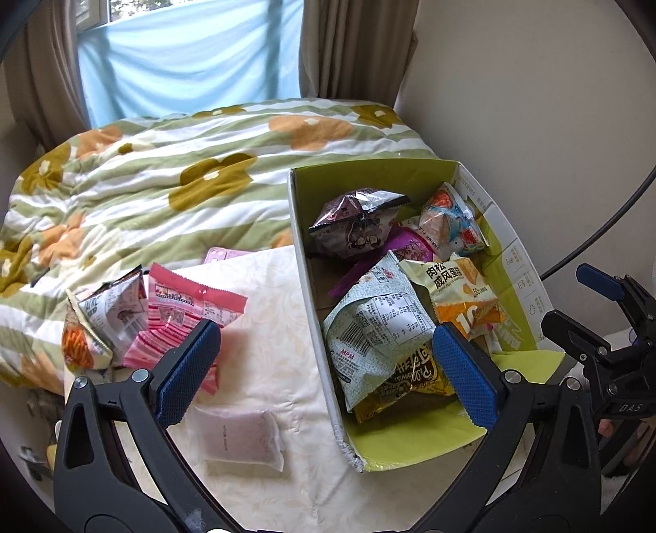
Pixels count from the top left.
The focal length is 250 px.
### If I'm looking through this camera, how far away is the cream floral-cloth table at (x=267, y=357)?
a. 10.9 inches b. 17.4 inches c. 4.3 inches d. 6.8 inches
a.

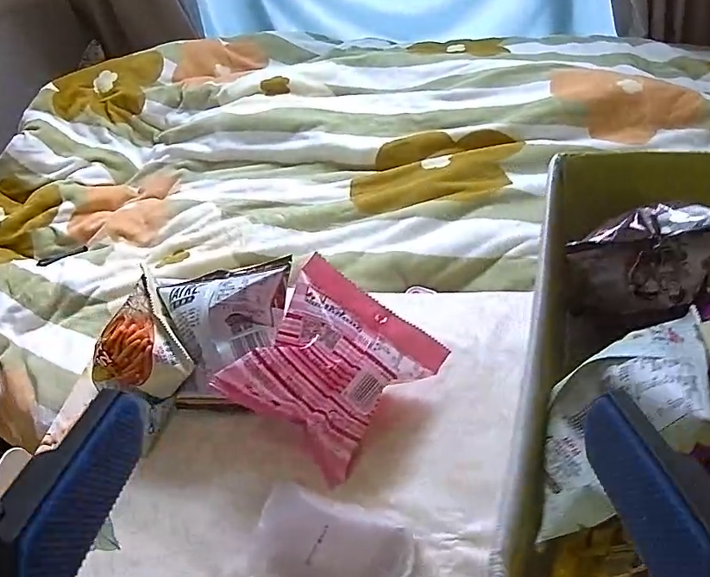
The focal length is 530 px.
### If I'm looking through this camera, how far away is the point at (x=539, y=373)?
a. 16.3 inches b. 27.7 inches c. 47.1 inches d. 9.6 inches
d.

